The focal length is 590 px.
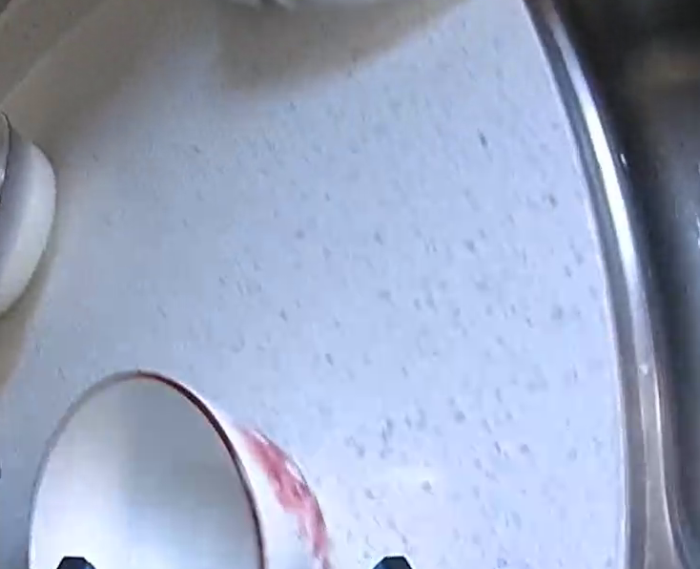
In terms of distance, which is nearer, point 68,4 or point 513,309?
point 513,309

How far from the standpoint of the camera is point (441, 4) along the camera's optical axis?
0.702 ft

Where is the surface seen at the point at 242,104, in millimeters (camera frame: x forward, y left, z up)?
(264, 46, 86)

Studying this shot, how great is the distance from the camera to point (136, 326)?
26.2 centimetres

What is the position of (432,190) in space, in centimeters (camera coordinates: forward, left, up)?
(19.2, -2.8, 3.1)

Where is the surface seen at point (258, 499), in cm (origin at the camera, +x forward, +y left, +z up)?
(11.8, 1.9, -4.6)

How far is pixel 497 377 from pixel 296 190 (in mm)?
109

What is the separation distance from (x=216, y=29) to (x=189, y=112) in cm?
5.5

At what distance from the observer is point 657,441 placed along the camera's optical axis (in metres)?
0.146

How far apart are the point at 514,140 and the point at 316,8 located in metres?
0.129

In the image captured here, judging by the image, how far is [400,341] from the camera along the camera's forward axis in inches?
7.15

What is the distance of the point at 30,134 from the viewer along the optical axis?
42.5cm

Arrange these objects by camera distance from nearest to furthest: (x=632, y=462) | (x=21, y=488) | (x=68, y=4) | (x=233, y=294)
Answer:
(x=632, y=462)
(x=233, y=294)
(x=21, y=488)
(x=68, y=4)

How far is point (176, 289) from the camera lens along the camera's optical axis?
0.822 ft

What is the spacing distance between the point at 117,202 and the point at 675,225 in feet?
0.880

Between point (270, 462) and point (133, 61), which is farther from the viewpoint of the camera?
point (133, 61)

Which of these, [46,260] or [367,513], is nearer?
[367,513]

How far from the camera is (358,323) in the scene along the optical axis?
0.192 metres

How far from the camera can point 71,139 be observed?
0.367 metres

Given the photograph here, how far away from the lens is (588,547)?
0.431ft

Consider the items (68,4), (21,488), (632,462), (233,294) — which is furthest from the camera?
(68,4)

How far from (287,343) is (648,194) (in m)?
0.134
